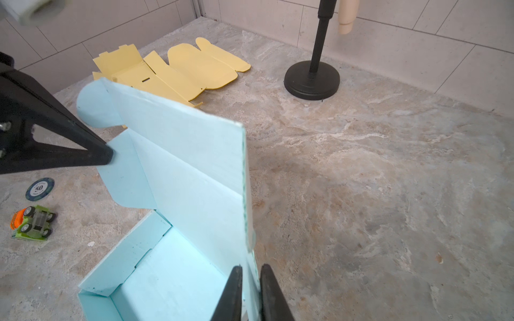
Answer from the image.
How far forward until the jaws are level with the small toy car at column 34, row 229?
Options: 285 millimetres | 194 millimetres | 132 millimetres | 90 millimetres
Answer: 132 millimetres
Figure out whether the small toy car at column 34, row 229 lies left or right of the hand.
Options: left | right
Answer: left
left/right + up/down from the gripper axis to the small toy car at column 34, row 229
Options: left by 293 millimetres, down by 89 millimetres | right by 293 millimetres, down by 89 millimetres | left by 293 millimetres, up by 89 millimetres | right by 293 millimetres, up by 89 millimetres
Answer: left by 293 millimetres, down by 89 millimetres
